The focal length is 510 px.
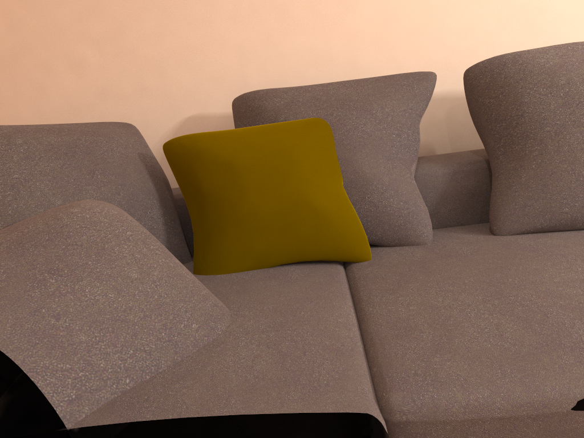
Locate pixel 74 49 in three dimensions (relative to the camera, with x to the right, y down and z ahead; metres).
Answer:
(-0.91, -0.71, 2.11)

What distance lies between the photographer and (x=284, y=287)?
1.38 meters

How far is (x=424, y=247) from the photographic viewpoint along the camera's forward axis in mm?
1589

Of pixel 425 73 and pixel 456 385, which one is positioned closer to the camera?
pixel 456 385

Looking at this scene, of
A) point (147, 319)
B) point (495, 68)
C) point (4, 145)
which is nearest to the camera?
point (147, 319)

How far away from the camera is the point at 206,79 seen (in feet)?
7.02

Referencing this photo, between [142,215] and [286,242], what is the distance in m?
0.47

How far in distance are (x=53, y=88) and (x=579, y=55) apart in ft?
6.58

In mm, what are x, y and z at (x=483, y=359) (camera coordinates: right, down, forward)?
(365, 267, 962)

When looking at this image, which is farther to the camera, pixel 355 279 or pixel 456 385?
pixel 355 279

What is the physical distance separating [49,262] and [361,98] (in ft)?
3.75

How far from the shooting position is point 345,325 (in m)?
1.17

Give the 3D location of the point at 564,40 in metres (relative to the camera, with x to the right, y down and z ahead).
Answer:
(1.12, -0.73, 2.08)

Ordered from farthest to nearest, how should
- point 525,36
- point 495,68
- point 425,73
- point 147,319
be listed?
point 525,36
point 425,73
point 495,68
point 147,319

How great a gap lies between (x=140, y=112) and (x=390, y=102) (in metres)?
1.09

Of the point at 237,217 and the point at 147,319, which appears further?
the point at 237,217

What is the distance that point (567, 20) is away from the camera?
206cm

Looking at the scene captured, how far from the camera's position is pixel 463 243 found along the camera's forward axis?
157cm

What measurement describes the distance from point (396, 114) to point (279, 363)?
1022mm

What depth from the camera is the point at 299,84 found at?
214 cm

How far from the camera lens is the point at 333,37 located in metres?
2.09

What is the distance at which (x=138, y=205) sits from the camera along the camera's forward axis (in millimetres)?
1596

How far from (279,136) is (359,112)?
29cm
